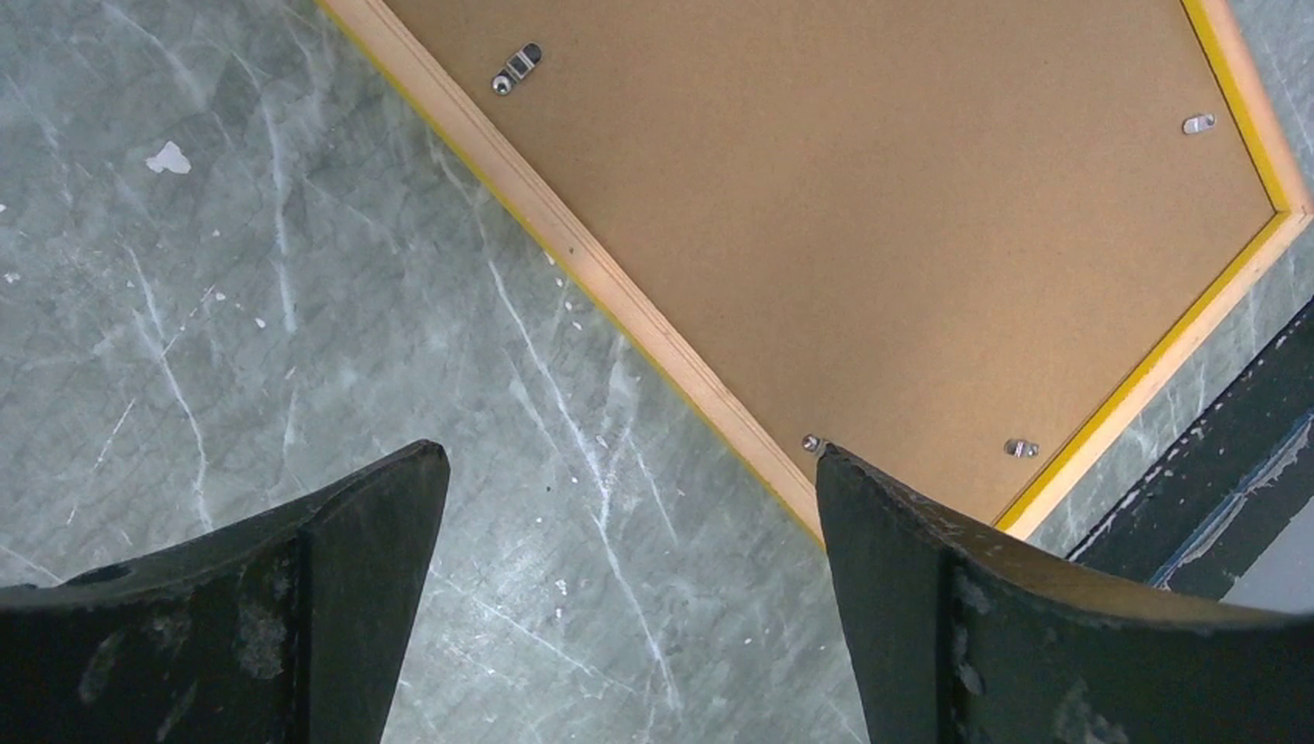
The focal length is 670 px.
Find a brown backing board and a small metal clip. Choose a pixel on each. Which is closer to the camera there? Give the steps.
Brown backing board: pixel (901, 194), depth: about 30.8 cm
Small metal clip: pixel (527, 58), depth: about 25.1 cm
Depths: 25.1 < 30.8
Answer: small metal clip
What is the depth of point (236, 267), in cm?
24.2
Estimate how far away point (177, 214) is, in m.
0.234
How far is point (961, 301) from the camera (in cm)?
32.7
